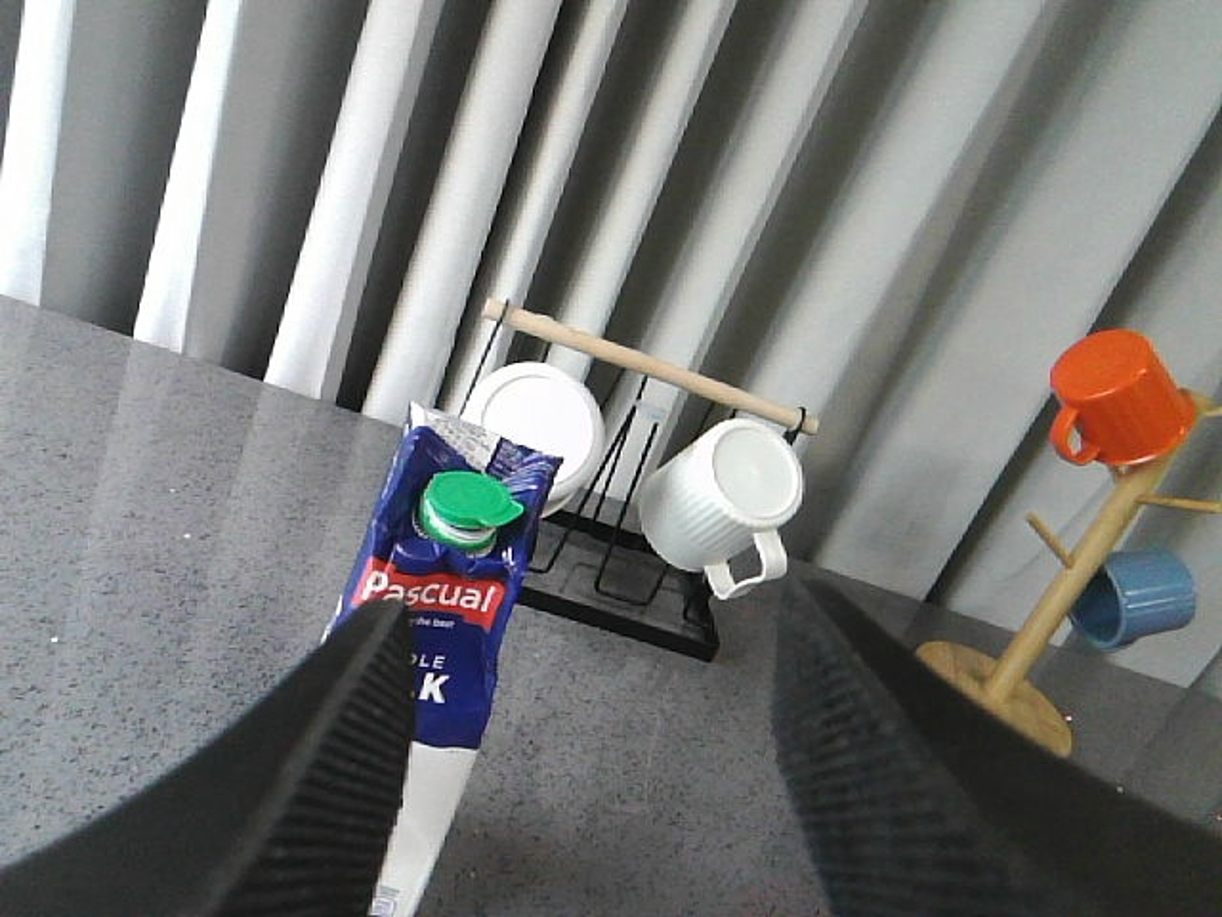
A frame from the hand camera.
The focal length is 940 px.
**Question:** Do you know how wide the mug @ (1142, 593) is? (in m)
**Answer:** It measures about 0.064 m.

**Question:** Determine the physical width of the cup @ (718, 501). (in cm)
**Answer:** Probably around 11.7 cm.

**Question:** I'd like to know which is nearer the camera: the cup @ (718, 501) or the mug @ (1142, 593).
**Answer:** The cup is closer to the camera.

